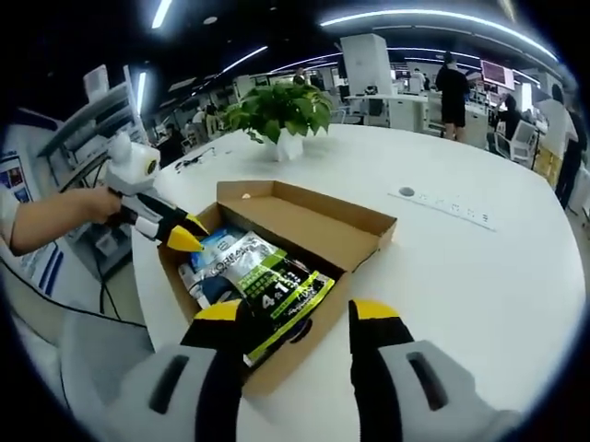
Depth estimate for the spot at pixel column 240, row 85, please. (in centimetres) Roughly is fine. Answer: 512
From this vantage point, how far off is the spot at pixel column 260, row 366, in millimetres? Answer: 119
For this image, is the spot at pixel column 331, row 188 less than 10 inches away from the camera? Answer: No.
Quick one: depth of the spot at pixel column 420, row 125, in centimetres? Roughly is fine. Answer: 234
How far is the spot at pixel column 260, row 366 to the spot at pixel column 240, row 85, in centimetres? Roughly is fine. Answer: 695
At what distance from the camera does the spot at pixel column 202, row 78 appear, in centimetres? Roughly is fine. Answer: 451
